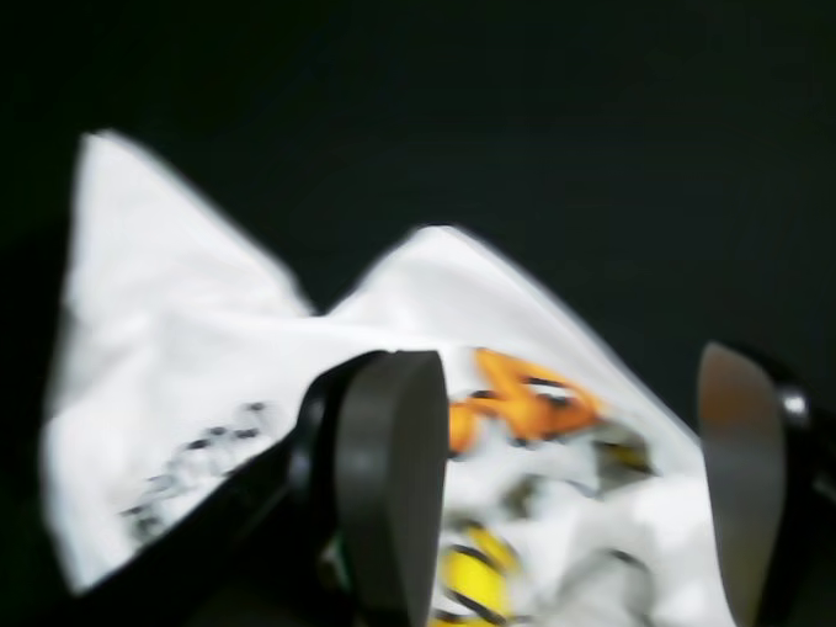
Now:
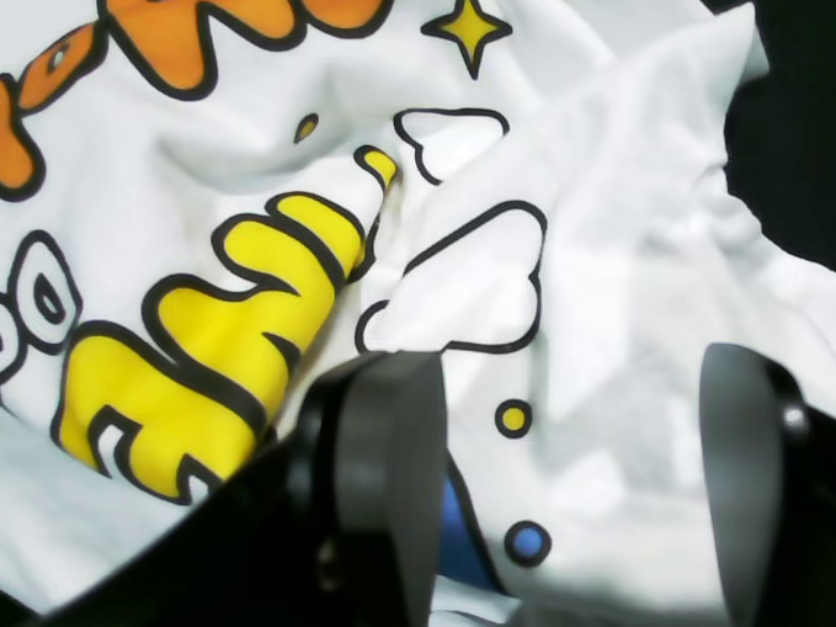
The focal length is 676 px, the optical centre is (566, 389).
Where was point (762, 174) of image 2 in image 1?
[684, 400]
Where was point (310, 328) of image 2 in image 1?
hidden
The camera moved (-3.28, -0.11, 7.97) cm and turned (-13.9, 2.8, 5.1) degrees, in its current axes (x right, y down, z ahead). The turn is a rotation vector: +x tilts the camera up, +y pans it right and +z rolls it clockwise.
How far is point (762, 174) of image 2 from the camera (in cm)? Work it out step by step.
Match in image 1: (684, 400)
Lens distortion: small
With the camera's turn undone = (684, 400) rotated by (13.9, -2.8, -5.1) degrees = (646, 225)
Parallax in x = 646 − 762 = -116 px
Pixels from centre = 646 − 566 = 80 px
Depth = (focal length × move right − pixels from centre × move ahead) / parallax = (676 × (-3.28) − 80 × 7.97) / (-116) = (-2217.28 − 637.6) / (-116) = -2854.88 / (-116) = 24.6 cm
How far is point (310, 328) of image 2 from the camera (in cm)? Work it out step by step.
Match in image 1: hidden, so can't triangulate
Depth ≈ 18.8 cm
